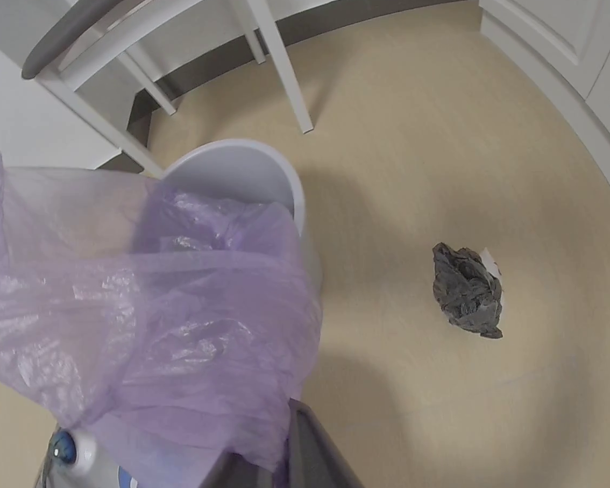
<question>please estimate depth for point column 177, row 90
I need it in meters. A rough figure will do.</question>
<answer>0.80 m.</answer>
<question>How far are point column 342, row 428 and point column 132, row 101 from each other? I need it in meters. A rough figure will do.</question>
<answer>1.04 m.</answer>
<question>Depth to point column 130, row 27, please. I need it in meters. A rough figure will do.</question>
<answer>0.30 m.</answer>
<question>Camera-to-point column 375, row 428 range? I need it in meters. A rough figure will do.</question>
<answer>0.37 m.</answer>
